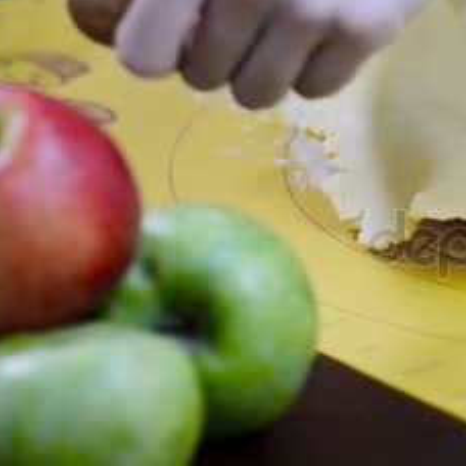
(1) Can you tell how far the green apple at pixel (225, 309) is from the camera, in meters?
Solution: 0.750 meters
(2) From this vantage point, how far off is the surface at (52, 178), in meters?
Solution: 0.738 meters
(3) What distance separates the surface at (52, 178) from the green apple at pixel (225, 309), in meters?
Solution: 0.059 meters
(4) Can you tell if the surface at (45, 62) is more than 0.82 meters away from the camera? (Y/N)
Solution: Y
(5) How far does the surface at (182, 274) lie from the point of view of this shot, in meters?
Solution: 0.758 meters
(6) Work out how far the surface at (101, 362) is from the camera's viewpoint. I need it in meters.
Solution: 0.713 meters
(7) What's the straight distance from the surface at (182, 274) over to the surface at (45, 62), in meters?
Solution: 0.356 meters
